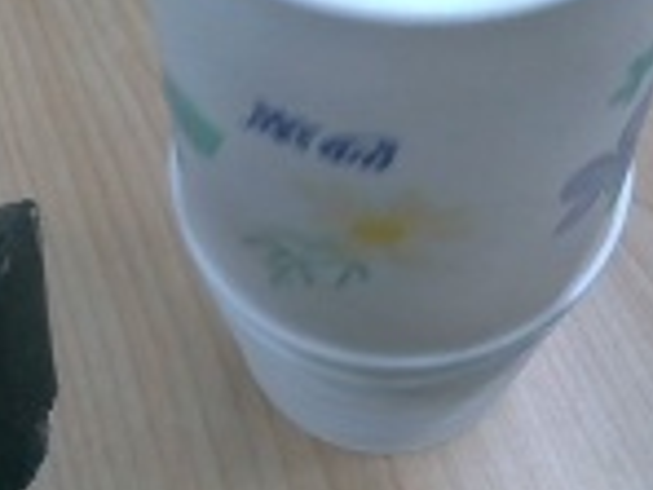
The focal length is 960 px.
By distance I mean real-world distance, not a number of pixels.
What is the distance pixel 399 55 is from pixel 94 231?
0.624ft

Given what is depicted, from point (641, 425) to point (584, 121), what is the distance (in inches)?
6.29

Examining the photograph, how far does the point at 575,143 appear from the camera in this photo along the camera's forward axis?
0.340 ft

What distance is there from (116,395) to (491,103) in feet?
0.585

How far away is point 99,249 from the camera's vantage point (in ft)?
0.851

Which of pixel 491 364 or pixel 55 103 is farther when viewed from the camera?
pixel 55 103

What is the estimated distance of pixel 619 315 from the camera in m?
0.248

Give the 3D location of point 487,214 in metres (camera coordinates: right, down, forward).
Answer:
(0.018, -0.004, 0.109)

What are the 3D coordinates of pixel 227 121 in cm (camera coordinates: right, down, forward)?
(-1.1, -1.3, 10.3)

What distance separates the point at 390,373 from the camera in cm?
15.4

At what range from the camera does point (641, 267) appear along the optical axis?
0.827 ft

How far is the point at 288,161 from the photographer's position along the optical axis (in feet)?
0.339

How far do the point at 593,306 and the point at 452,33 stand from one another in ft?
0.594

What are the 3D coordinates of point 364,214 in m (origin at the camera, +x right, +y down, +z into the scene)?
(0.004, -0.004, 0.109)

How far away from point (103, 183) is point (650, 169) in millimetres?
150

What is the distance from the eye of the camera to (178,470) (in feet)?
0.789

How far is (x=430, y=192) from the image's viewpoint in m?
0.104

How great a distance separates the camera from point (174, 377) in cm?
24.8
